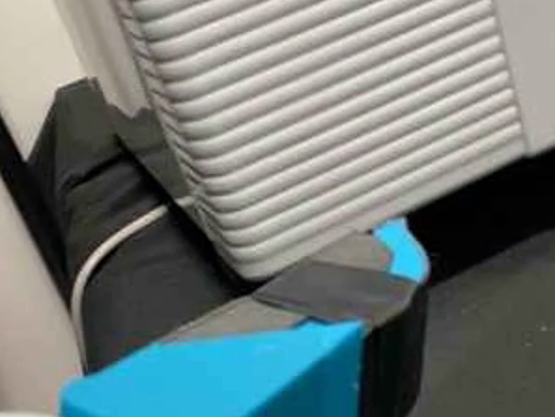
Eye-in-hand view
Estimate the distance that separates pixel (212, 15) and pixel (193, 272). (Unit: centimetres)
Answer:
17.5 centimeters
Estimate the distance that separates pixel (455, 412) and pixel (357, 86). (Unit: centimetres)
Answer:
11.4 centimeters
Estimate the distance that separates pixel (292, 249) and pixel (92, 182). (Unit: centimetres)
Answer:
31.7 centimeters
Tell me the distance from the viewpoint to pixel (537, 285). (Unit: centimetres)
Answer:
32.5 centimeters
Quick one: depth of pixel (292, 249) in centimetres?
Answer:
30.6 centimeters
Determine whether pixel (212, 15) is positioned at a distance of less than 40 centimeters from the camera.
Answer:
yep
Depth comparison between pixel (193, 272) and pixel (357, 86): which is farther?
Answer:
pixel (193, 272)
